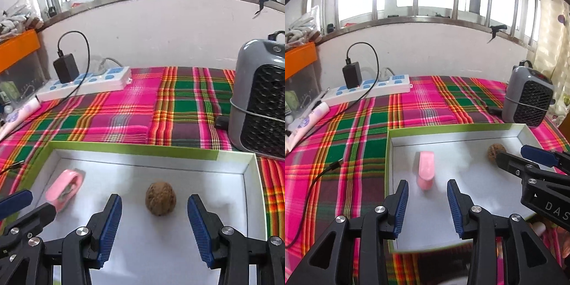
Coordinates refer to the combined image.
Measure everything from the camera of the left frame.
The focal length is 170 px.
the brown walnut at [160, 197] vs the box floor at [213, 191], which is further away the box floor
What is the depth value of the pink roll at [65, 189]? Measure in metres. 0.162 m
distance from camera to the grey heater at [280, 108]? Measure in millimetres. 115 mm
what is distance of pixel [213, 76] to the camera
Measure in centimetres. 33.2 cm
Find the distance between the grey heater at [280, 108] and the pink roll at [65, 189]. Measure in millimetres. 229 mm
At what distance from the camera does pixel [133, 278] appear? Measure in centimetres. 10.8 cm
